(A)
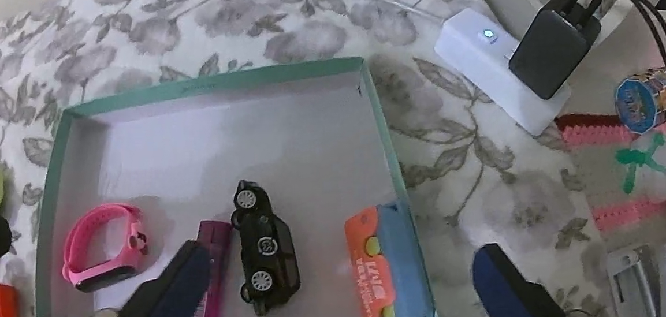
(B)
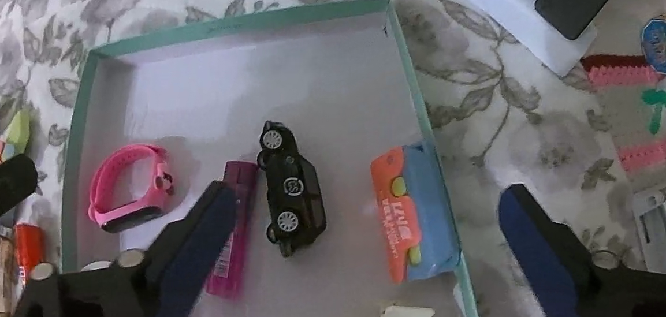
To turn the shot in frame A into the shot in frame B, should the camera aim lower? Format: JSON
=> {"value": "yes"}
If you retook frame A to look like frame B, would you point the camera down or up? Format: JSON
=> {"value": "down"}
